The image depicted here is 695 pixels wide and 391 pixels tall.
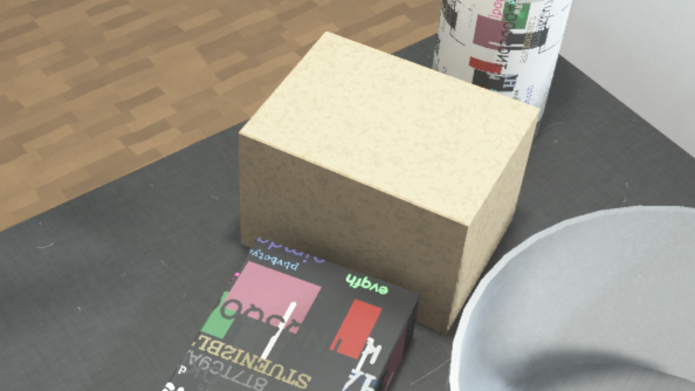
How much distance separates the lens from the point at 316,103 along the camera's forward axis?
1.869 feet

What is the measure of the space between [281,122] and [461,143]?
90 millimetres

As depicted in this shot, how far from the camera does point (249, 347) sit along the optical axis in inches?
20.60

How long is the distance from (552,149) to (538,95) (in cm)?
4.5

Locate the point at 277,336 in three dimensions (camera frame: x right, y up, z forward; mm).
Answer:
(-33, -67, 528)

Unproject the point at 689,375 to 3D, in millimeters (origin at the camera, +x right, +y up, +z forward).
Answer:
(170, -90, 563)

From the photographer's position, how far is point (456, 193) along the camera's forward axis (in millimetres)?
532

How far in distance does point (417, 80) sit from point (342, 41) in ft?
0.16

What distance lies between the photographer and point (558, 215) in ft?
2.11

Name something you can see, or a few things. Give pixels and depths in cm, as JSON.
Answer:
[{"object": "box", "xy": [385, 171], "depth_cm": 53.9}]

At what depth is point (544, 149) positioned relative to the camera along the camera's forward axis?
68.0cm

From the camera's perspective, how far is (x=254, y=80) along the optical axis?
1.77 meters

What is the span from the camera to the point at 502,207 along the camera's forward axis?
589mm

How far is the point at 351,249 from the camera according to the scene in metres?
0.57
